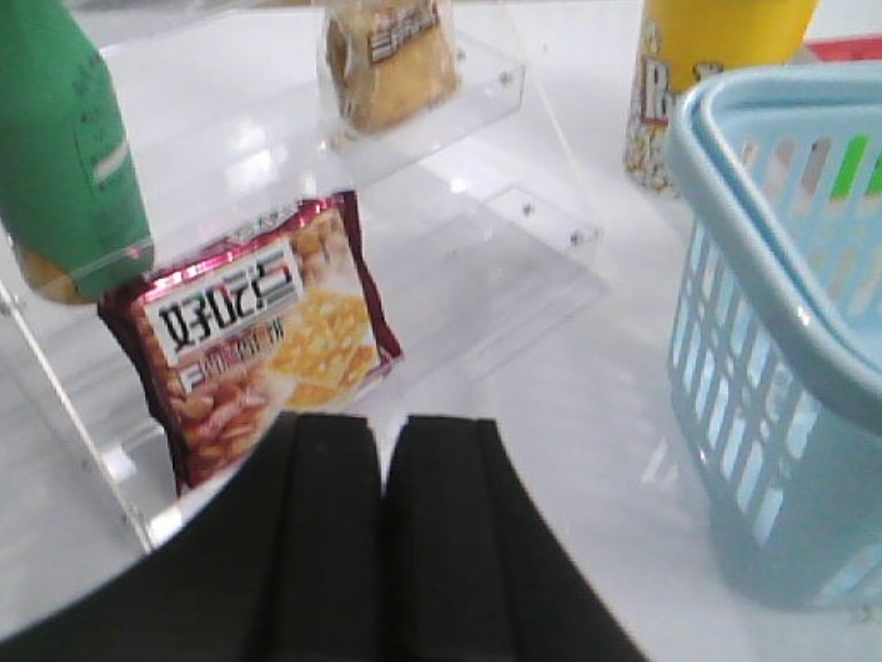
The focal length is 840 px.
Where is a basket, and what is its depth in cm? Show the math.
Position in the image: (802, 165)
Opposite edges: (799, 67), (799, 604)
Size in the image = 604 - 67 = 537 px
Actual size ~ 25.5 cm
Distance = focal length * actual size / size in the image = 840 * 25.5 / 537 = 39.9 cm
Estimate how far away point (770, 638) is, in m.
0.394
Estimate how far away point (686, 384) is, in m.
0.466
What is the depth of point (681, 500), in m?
0.449
